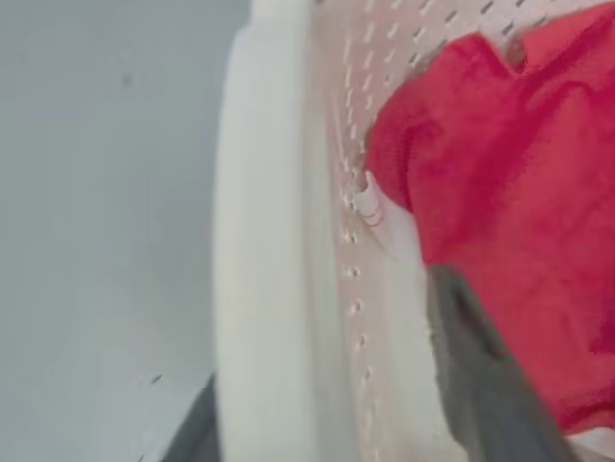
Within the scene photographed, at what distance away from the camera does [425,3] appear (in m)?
0.163

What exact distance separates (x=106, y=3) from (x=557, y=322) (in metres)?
0.238

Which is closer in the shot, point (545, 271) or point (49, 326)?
point (545, 271)

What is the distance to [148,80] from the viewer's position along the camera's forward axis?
0.262m

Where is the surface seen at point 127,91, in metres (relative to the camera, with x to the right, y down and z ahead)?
(-0.081, -0.063, 0.262)

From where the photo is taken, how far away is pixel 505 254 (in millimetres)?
173

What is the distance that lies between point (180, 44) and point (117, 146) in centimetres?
5.5

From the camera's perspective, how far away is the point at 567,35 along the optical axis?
178 millimetres

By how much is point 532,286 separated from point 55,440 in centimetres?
21.1

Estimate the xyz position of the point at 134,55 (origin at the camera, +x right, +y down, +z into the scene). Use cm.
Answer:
(-7.8, -8.0, 26.3)

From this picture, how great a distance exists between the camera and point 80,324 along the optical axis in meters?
0.255

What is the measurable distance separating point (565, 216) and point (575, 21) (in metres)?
0.067

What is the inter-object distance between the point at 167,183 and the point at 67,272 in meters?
0.059

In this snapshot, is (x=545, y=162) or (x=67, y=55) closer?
(x=545, y=162)

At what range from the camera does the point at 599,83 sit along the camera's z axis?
17.8cm

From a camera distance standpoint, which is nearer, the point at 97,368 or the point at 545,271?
the point at 545,271

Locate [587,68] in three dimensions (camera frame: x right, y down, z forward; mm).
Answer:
(95, -56, 179)

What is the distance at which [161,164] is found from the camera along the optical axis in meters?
0.259

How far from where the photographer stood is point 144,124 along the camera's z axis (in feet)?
0.854

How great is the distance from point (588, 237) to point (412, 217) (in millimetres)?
59

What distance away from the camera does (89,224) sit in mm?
259
